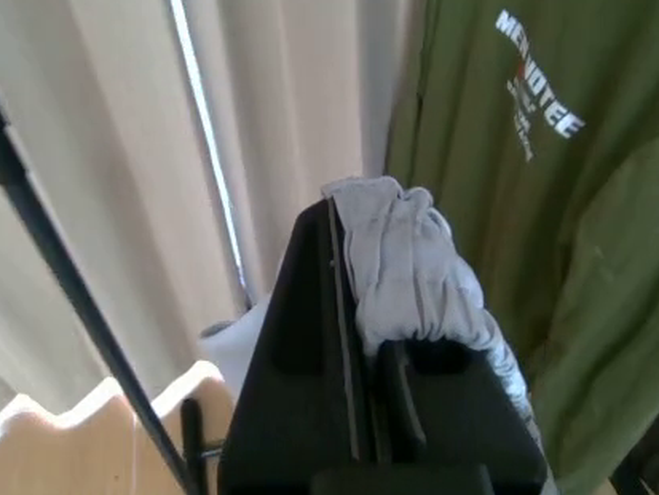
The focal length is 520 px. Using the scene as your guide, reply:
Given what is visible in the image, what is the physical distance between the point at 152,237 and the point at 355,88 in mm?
358

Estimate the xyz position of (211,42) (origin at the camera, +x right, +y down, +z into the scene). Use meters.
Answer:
(-0.130, -0.227, 0.560)

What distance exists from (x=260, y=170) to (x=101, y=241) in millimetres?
245

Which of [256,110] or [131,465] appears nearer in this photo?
[256,110]

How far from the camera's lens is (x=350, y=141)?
70.9cm

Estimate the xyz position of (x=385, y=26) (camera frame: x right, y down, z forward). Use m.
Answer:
(0.065, -0.257, 0.597)

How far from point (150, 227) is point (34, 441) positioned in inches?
25.28

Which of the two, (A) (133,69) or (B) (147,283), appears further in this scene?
(B) (147,283)

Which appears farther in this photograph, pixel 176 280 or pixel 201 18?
pixel 176 280

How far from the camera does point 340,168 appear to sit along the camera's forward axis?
74.8cm

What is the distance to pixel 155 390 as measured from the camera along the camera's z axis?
3.286 ft

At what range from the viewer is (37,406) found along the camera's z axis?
99.7 cm

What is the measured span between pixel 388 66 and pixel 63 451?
97.6 cm

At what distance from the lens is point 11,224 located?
67.8 centimetres

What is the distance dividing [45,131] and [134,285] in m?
0.293

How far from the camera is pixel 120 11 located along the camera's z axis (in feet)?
1.693

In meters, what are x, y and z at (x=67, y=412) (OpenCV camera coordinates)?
(-0.529, 0.334, 1.027)

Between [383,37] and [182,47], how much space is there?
0.232 meters

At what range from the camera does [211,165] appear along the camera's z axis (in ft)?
2.259

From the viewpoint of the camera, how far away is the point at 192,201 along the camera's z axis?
2.362 feet

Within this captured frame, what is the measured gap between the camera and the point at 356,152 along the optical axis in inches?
28.90
